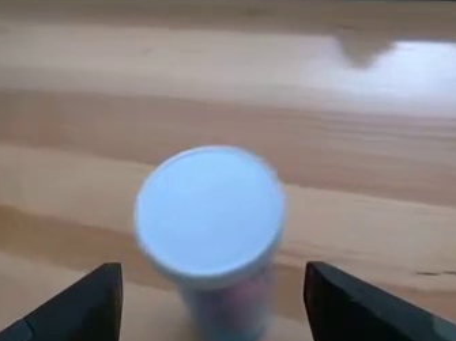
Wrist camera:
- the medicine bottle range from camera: 7.5 cm.
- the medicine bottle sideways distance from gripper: 0.5 cm left.
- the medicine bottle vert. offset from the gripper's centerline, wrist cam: 2.4 cm up.
